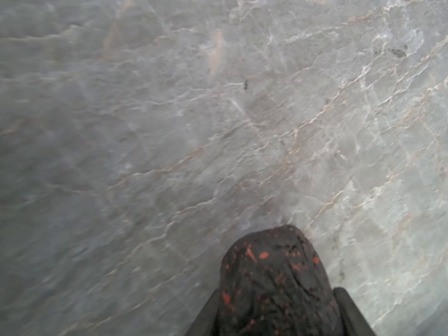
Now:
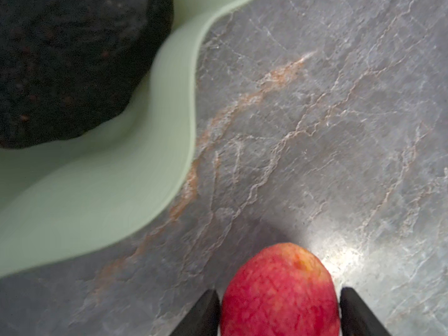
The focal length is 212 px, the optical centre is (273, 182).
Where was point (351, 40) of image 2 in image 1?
[57, 277]
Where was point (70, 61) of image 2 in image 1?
moved
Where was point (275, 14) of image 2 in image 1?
out of view
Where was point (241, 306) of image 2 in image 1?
moved
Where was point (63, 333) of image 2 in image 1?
out of view
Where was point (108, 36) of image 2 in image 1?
moved
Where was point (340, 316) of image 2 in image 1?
moved
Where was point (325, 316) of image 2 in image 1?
moved
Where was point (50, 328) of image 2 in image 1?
out of view
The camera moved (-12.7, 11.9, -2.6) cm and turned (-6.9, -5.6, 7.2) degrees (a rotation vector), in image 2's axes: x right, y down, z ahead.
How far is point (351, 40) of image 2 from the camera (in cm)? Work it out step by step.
Match in image 1: (57, 277)
Lens distortion: small, but non-square pixels can throw off triangulation
Estimated depth ~ 13.0 cm
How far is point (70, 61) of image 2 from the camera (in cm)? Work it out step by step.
Match in image 1: it moved, so can't triangulate
Estimated depth ~ 7.3 cm
